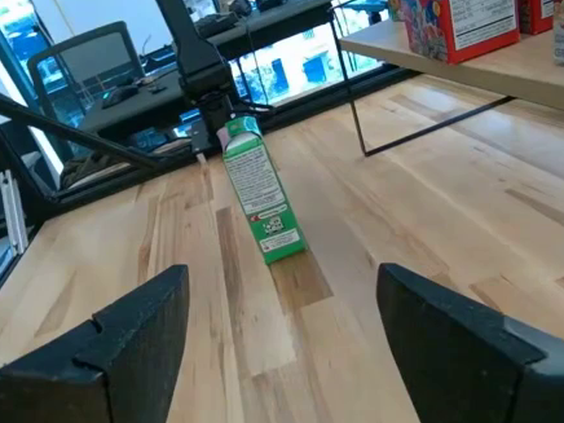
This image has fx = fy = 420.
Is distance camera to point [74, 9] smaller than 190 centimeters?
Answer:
no
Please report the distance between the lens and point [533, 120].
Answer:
48.5 centimeters, roughly.
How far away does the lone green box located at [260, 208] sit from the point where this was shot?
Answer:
It's 37.4 centimeters away.
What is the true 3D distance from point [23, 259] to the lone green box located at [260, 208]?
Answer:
Somewhere around 44.6 centimeters.
